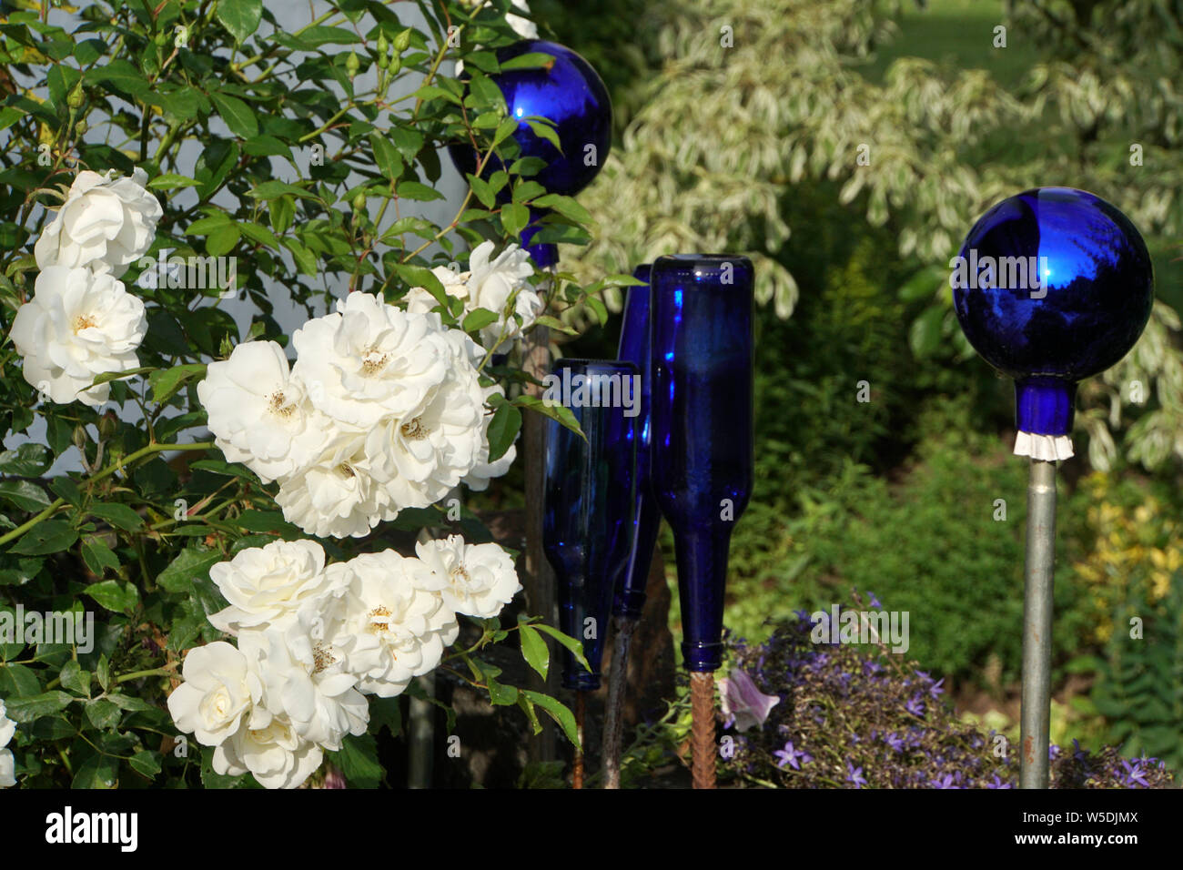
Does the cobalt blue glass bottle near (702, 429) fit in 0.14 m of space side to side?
Yes

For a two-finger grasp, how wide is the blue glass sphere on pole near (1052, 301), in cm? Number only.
16.7

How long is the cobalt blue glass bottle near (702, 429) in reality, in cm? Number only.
26.8

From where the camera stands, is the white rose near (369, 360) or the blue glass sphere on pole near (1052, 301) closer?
white rose

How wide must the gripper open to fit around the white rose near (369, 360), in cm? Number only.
8.0

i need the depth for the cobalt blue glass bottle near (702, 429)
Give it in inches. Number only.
46.7

